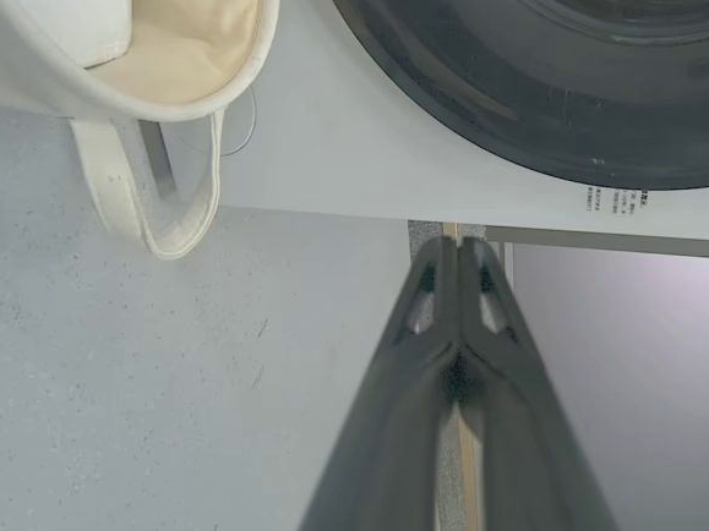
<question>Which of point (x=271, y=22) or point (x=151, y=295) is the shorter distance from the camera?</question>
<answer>It's point (x=271, y=22).</answer>
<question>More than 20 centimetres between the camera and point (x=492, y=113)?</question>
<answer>Yes</answer>
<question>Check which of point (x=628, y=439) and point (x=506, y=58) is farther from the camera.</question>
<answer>Point (x=628, y=439) is more distant.</answer>
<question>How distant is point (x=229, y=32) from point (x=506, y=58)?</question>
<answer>Approximately 18.3 centimetres.</answer>
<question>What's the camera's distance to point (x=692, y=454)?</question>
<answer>Maybe 187.1 centimetres.</answer>
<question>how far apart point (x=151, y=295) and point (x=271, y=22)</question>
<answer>They're about 43.2 centimetres apart.</answer>
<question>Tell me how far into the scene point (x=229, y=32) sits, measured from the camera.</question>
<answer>Its depth is about 38.2 centimetres.</answer>
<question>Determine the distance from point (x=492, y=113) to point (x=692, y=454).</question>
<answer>191.9 centimetres or so.</answer>
